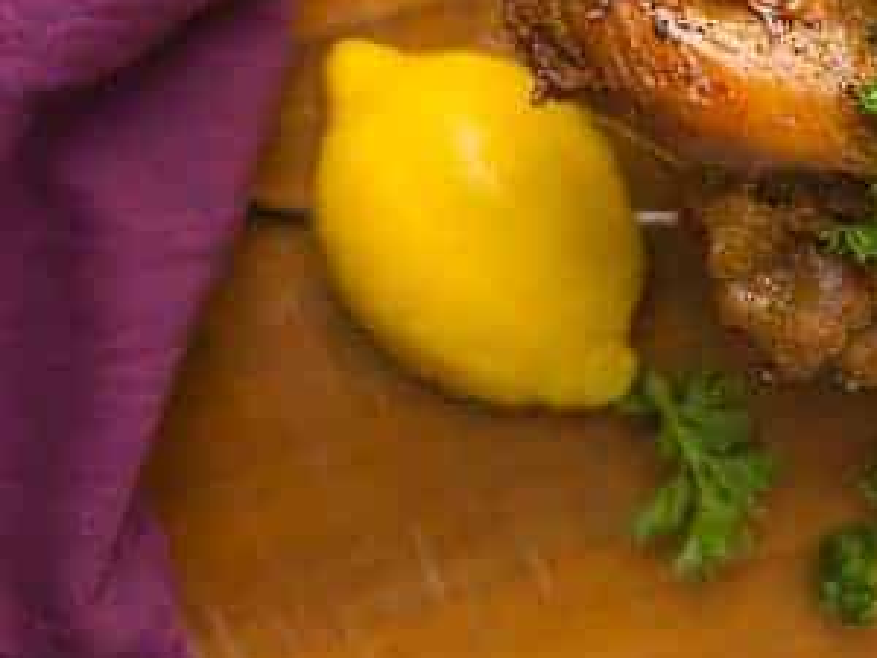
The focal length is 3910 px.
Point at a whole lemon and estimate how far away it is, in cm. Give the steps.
Position in the image: (477, 226)
Opposite edges: (337, 45), (612, 402)
Size in pixels = sqrt((612 - 337)^2 + (402 - 45)^2) = 451 px
True size ≈ 8.0 cm
Distance = focal length * true size / size in pixels = 3910 * 8.0 / 451 = 69.4 cm
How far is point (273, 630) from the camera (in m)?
0.71
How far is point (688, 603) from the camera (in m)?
0.71
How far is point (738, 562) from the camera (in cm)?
70.9
